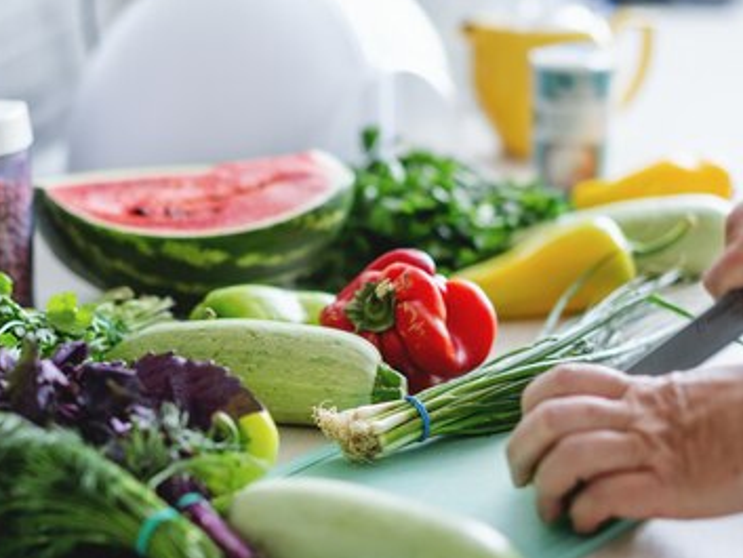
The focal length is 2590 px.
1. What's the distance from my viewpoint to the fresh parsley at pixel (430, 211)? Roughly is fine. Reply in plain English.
The z-distance from the camera to the fresh parsley at pixel (430, 211) is 7 feet.
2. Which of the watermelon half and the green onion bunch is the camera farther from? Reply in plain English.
Comparing the green onion bunch and the watermelon half, the more distant object is the watermelon half.
